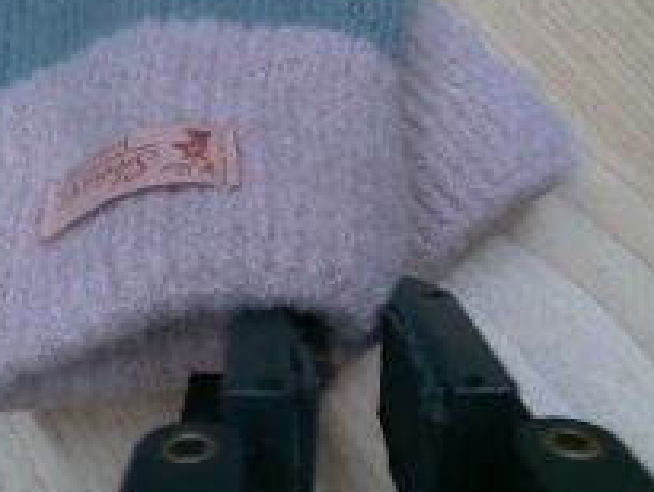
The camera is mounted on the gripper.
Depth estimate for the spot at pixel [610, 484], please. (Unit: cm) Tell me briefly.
Maybe 6.4 centimeters.
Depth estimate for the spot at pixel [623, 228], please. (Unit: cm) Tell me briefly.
Maybe 14.7 centimeters.
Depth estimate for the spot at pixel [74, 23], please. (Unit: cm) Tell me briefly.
Maybe 11.7 centimeters.
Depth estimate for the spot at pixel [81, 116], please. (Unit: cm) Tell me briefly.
Maybe 10.3 centimeters.
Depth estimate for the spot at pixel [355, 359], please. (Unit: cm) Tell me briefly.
Maybe 11.4 centimeters.
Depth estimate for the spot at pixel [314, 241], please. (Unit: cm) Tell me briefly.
Maybe 9.0 centimeters.
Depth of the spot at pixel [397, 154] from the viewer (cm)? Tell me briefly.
10.4 centimeters or so.
